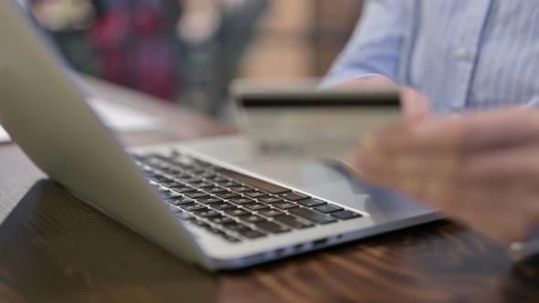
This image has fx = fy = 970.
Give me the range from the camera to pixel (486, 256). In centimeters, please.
71.2 centimeters
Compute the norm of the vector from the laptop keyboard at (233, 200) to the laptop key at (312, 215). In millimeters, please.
81 millimeters
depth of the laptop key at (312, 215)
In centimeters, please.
75.1 centimeters
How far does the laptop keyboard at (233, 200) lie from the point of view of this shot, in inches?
31.5 inches
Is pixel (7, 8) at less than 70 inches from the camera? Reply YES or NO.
YES
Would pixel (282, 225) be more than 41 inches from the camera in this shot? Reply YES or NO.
NO
